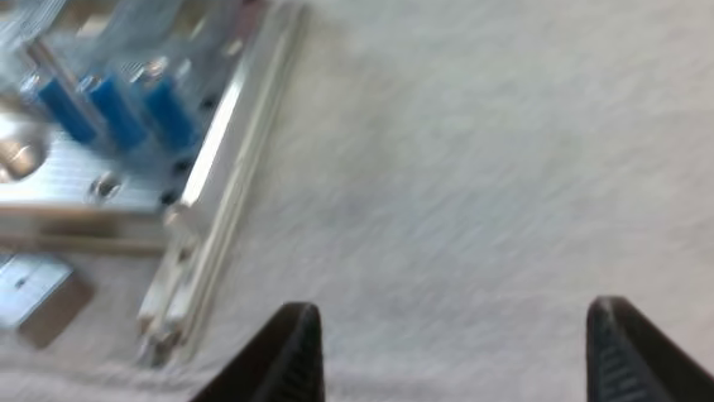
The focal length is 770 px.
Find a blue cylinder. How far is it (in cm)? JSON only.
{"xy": [124, 125], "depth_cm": 42.2}
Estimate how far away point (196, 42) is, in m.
0.48
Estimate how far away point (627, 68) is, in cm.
50.2
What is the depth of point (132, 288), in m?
0.44
